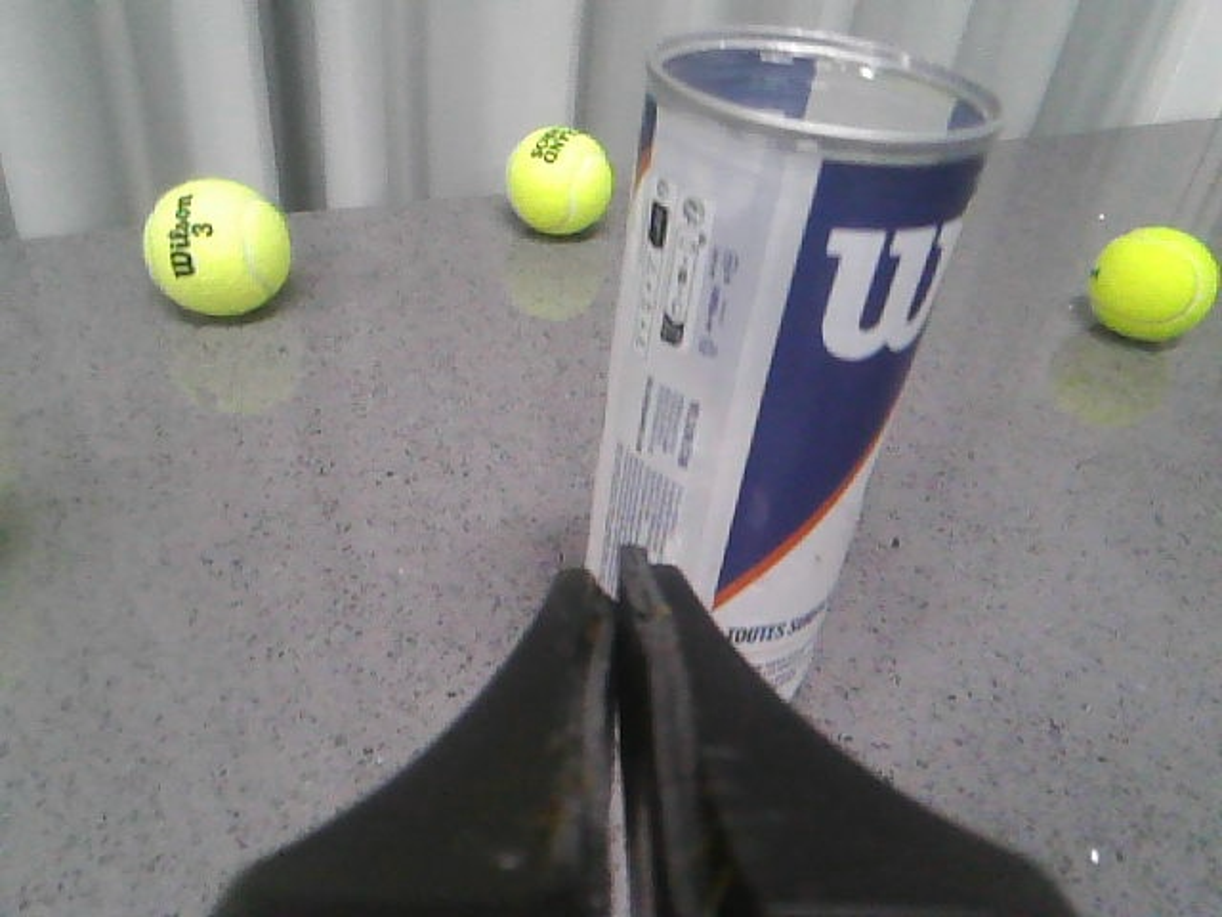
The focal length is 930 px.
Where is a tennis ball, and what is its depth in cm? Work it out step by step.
Pixel: (218, 258)
Edges: (216, 178), (216, 316)
Size in the image = 316 - 178 = 138 px
Actual size ~ 6.5 cm
Distance = focal length * actual size / size in the image = 930 * 6.5 / 138 = 43.8 cm
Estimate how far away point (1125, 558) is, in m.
0.375
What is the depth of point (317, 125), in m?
0.584
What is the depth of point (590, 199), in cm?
55.7
